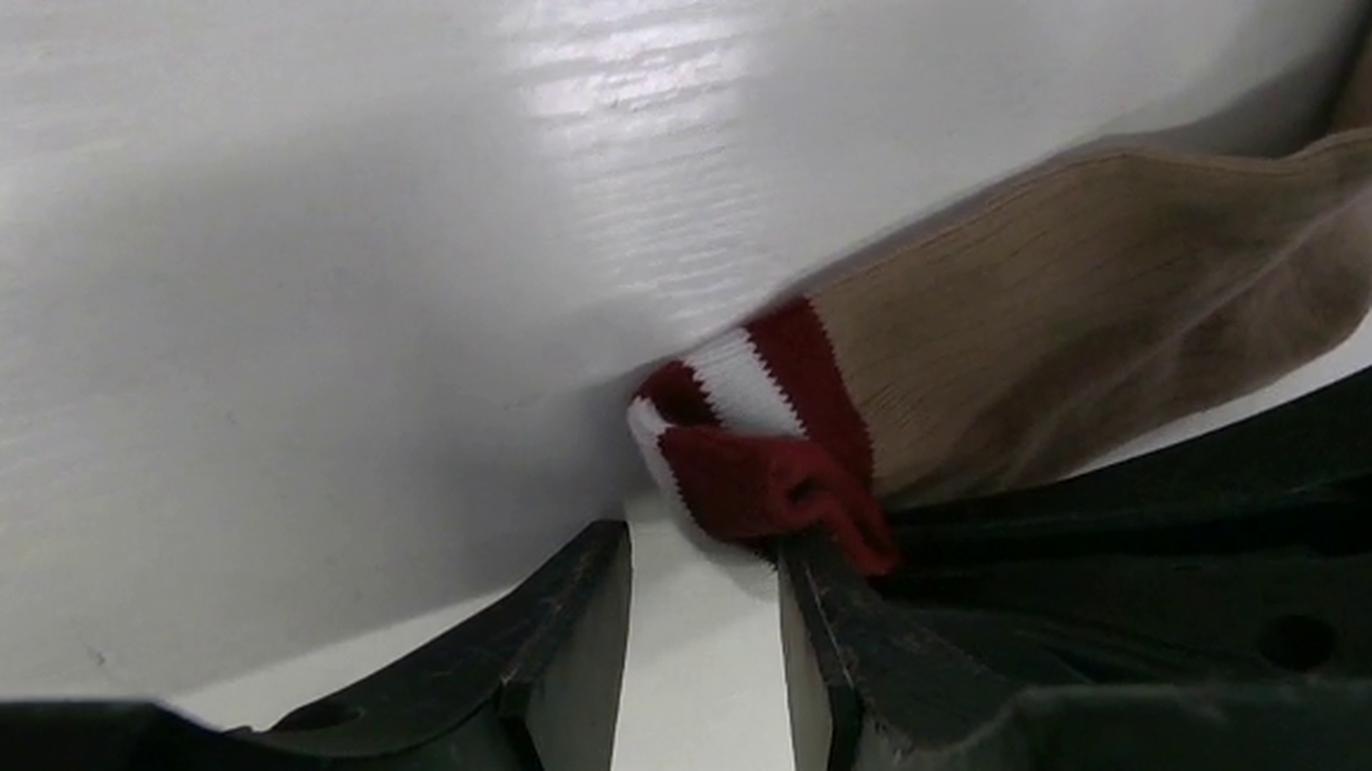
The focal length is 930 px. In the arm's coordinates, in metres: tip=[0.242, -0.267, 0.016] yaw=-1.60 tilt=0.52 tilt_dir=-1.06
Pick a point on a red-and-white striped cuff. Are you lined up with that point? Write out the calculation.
Red-and-white striped cuff: pixel (748, 430)
Spot straight below the gripper: (701, 533)
Gap right in the picture ≈ 0.009 m
Gap up in the picture ≈ 0.017 m
Picture right, in the arm's axes = (cos(yaw), sin(yaw)) = (cos(-1.60), sin(-1.60)) = (-0.029, -1.000)
Picture up, in the arm's axes = (-sin(yaw), cos(yaw)) = (1.000, -0.029)
Move = gap right * picture right + gap up * picture up = 0.009 * (-0.029, -1.000) + 0.017 * (1.000, -0.029) = (0.017, -0.009) m
New position = tip + move = (0.242, -0.267) + (0.017, -0.009) = (0.259, -0.276) m
Length of the move = sqrt(0.017^2 + (-0.009)^2) = 0.019 m
Lined up (within 0.02 m)? 0.019 < 0.02, so yes
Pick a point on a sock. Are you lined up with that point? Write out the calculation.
Sock: pixel (1116, 291)
Spot straight below the gripper: (701, 533)
Gap right in the picture ≈ 0.077 m
Gap up in the picture ≈ 0.027 m
Picture right, in the arm's axes = (cos(yaw), sin(yaw)) = (cos(-1.60), sin(-1.60)) = (-0.029, -1.000)
Picture up, in the arm's axes = (-sin(yaw), cos(yaw)) = (1.000, -0.029)
Move = gap right * picture right + gap up * picture up = 0.077 * (-0.029, -1.000) + 0.027 * (1.000, -0.029) = (0.025, -0.078) m
New position = tip + move = (0.242, -0.267) + (0.025, -0.078) = (0.267, -0.345) m
Length of the move = sqrt(0.025^2 + (-0.078)^2) = 0.082 m
Lined up (within 0.02 m)? 0.082 >= 0.02, so no
